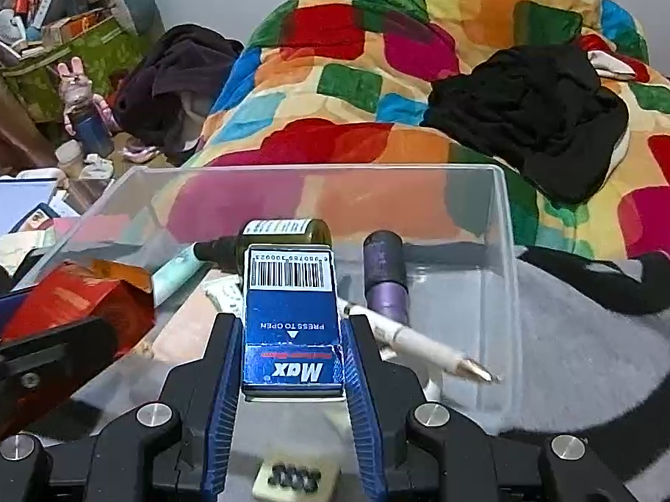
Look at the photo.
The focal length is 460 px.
Teleop here, how wide is the small blue Max box so I can set the jaws?
=> 1.0 inches
How far away does the colourful quilt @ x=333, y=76 sit from the point where this was shot?
[A] 221.1 inches
[B] 111.0 inches
[C] 28.0 inches
[D] 55.8 inches
=> C
